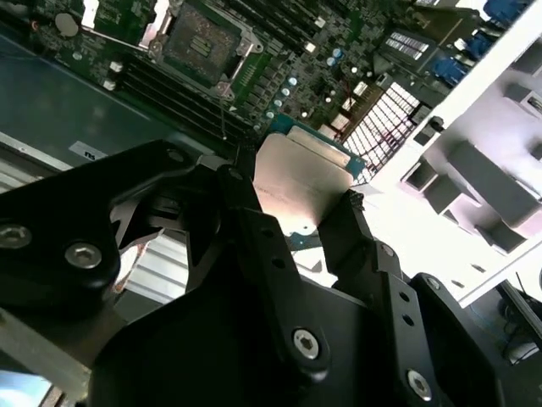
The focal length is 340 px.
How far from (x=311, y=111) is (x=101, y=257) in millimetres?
315

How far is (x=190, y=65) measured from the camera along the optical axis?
0.329 metres

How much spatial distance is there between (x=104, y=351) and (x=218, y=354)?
0.020m

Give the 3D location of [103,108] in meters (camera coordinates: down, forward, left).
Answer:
(-0.094, 0.338, 0.168)

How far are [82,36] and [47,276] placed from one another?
0.341 metres

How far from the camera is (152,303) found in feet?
1.806

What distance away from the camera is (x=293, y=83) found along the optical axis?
33.0cm

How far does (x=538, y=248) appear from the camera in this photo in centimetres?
48.0

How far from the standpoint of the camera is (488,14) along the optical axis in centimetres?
20.8

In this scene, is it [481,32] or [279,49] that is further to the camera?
[279,49]

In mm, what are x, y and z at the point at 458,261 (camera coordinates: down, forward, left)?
(89, 496, -281)

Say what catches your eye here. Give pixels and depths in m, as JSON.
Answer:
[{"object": "cpu", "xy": [295, 174], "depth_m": 0.145}]

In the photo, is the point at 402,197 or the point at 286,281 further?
the point at 402,197

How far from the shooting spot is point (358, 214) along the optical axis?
0.136 meters

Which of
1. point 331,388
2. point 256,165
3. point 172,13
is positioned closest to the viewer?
point 331,388

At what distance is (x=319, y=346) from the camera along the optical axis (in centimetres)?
6.3

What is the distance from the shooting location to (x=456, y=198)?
0.383 meters

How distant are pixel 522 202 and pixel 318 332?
302mm
